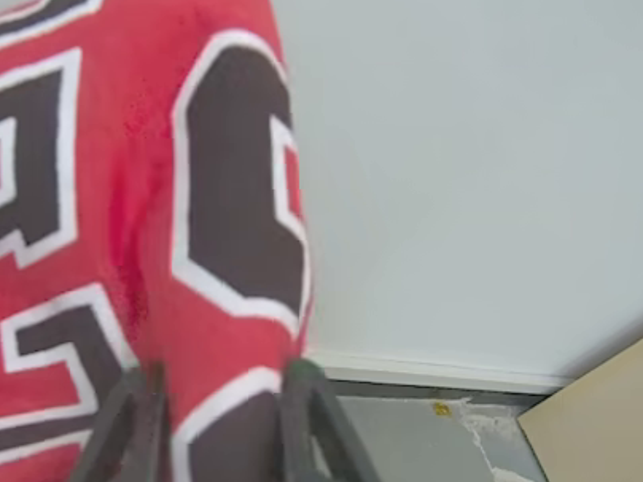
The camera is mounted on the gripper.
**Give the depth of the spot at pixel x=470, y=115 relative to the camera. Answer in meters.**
about 0.545 meters

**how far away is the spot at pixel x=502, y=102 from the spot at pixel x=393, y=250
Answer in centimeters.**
about 14.0 centimeters

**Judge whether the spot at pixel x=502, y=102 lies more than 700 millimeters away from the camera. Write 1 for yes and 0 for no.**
0

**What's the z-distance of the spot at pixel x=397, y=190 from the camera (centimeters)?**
about 57.4 centimeters

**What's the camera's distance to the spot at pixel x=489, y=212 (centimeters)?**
about 61.5 centimeters

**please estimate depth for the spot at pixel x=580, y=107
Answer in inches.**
about 22.3 inches

